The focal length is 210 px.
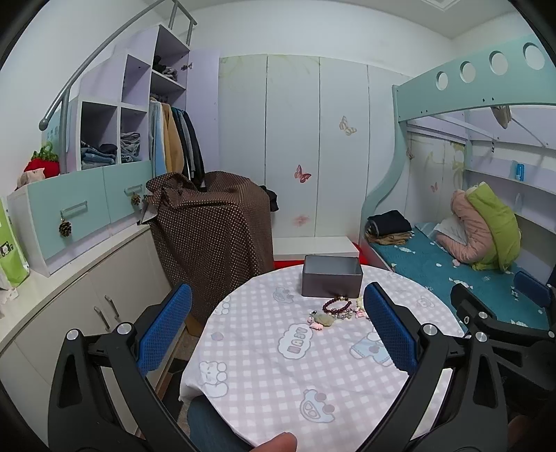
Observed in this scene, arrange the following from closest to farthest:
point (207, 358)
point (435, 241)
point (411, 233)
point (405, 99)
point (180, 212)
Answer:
point (207, 358)
point (180, 212)
point (405, 99)
point (435, 241)
point (411, 233)

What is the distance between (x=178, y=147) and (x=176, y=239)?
546 mm

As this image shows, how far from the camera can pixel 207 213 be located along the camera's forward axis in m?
0.86

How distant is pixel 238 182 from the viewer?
126.2cm

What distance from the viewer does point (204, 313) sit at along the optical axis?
1019 mm

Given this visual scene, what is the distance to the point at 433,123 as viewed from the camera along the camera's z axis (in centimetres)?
130.4

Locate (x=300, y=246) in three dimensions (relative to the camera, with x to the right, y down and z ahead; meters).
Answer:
(0.158, 0.163, 1.513)

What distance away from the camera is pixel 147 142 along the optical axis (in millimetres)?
923

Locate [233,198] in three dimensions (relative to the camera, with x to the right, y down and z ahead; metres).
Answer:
(-0.197, -0.113, 0.921)

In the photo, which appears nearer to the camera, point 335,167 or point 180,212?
point 180,212

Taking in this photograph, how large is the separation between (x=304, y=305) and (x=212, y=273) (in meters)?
0.60

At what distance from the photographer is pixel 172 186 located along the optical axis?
1016mm

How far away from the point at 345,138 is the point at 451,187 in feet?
3.83

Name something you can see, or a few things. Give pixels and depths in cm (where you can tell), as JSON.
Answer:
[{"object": "low cabinet", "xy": [80, 313]}, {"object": "box", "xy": [332, 281], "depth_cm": 46.7}]

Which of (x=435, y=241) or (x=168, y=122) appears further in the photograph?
(x=435, y=241)

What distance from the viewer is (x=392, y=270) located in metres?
1.10

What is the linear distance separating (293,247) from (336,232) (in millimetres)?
406

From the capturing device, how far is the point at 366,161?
149.5 centimetres
